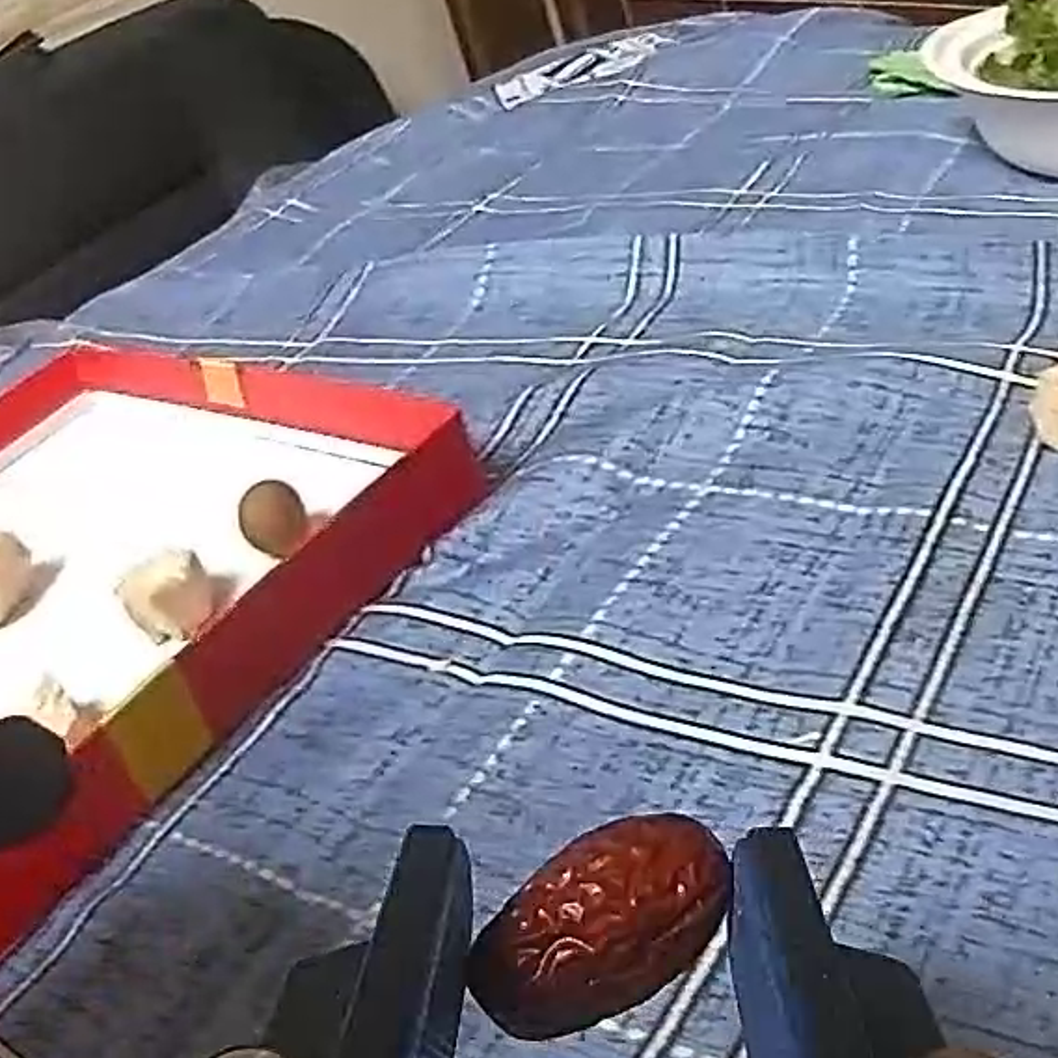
To place the red-rimmed tray @ (105, 457) at the red date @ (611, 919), the robot would have to move it horizontally to the right in the image.
Against the red date, in depth from the camera, the red-rimmed tray @ (105, 457) is farther.
Vertical direction of the red date from the red-rimmed tray @ (105, 457) in the frame: down
